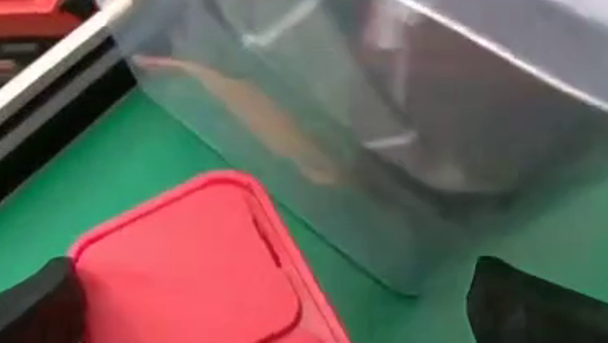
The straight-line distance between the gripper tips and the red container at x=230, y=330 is 1.3 cm.
